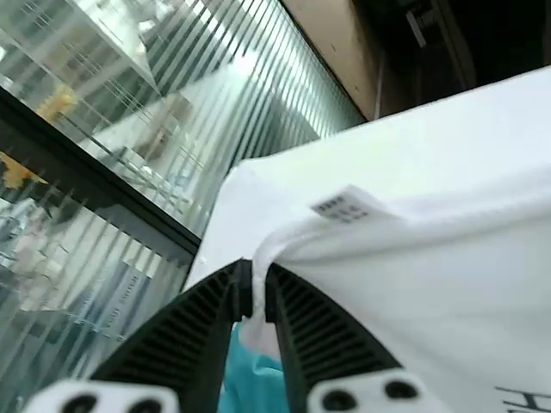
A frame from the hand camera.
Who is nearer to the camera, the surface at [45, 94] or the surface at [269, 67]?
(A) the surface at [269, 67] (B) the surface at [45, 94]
B
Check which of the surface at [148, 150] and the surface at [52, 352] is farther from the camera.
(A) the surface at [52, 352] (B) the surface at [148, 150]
B
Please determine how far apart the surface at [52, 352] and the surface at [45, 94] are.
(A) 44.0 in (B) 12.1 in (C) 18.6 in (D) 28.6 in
C
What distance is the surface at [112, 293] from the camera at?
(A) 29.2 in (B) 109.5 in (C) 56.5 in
A
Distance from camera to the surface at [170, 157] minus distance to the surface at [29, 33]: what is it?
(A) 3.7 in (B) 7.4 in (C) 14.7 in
B
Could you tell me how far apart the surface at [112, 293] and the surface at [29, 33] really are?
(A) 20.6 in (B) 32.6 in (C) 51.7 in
A
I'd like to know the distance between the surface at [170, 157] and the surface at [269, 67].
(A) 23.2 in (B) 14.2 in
A
